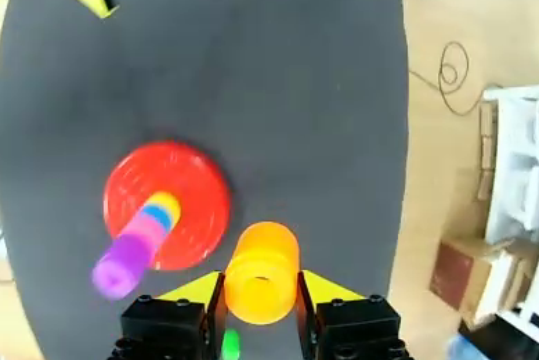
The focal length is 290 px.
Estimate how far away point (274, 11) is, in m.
0.355
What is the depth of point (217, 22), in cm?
34.9
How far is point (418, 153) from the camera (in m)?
1.200
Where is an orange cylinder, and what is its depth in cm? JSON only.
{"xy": [264, 265], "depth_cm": 10.6}
